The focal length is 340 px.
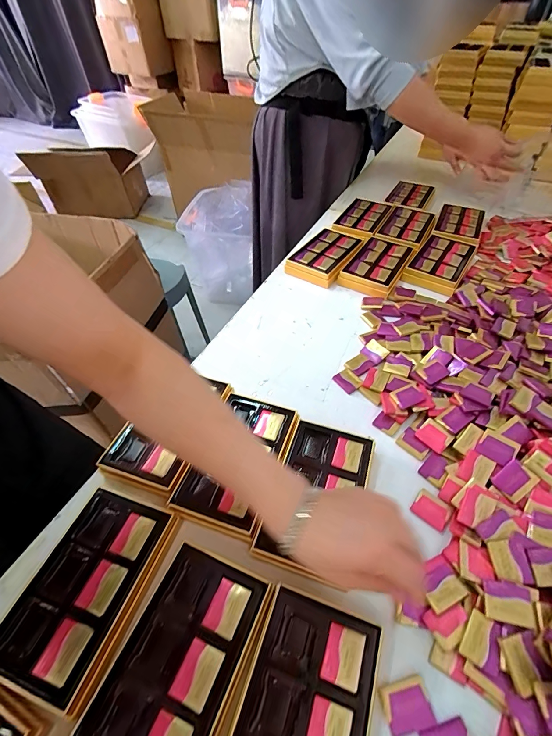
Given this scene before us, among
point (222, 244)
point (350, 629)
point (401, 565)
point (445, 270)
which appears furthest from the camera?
point (222, 244)

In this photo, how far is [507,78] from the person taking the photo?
102.0 centimetres

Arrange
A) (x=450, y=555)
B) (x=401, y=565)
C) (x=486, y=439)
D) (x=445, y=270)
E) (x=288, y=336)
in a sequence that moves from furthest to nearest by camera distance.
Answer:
(x=445, y=270) > (x=288, y=336) > (x=486, y=439) > (x=450, y=555) > (x=401, y=565)

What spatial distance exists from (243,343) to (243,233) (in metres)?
1.133

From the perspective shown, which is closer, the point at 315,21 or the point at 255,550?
the point at 255,550

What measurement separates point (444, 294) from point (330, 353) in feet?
0.929

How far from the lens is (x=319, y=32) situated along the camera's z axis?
2.522ft

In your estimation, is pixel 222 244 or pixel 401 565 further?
pixel 222 244

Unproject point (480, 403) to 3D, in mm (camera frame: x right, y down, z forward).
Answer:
(274, 47, 446)

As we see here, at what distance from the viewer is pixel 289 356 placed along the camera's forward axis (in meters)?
0.580

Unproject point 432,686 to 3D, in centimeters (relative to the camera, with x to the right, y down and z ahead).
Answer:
(13.9, 28.0, 30.0)

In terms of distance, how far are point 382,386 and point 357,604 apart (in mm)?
279

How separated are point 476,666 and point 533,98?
46.95 inches

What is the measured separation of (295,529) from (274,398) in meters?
0.265

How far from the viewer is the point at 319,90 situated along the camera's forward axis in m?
0.882

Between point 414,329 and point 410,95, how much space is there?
607mm

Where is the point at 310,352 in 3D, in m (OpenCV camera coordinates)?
(0.060, -0.027, 0.584)

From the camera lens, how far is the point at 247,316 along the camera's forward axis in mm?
656

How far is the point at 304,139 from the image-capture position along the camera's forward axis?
37.91 inches

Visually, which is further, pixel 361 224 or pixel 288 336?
pixel 361 224

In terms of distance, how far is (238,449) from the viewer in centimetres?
30.1

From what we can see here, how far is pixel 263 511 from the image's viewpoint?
0.288 meters

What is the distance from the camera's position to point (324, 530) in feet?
0.874
